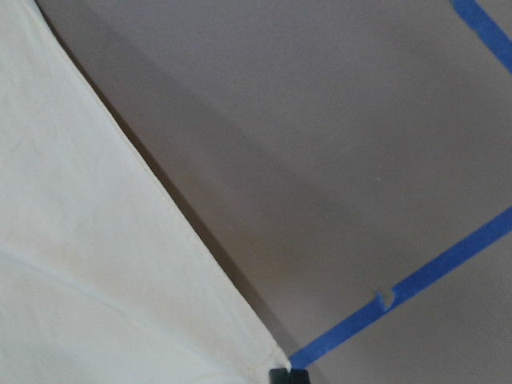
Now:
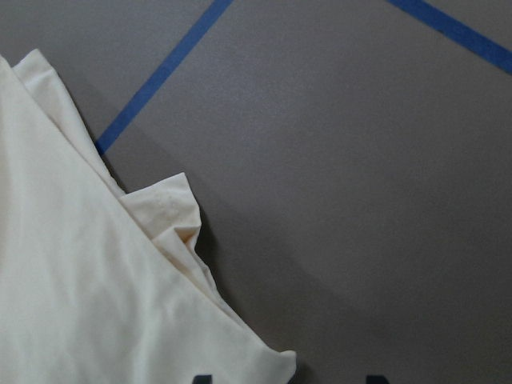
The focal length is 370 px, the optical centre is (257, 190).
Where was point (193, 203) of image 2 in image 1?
out of view
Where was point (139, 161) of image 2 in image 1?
out of view
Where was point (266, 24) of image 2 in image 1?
out of view
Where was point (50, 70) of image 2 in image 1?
out of view
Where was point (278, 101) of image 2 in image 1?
out of view
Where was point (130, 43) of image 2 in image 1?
out of view
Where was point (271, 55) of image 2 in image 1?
out of view
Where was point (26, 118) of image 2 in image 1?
out of view
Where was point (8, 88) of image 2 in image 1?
out of view
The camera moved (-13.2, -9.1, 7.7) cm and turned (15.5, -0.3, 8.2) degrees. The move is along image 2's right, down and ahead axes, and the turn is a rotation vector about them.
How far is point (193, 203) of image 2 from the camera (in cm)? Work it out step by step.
Match in image 1: out of view, so can't triangulate
Depth by eye ≈ 19.8 cm
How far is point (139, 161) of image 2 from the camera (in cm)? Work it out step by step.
Match in image 1: out of view, so can't triangulate
Depth by eye ≈ 21.7 cm
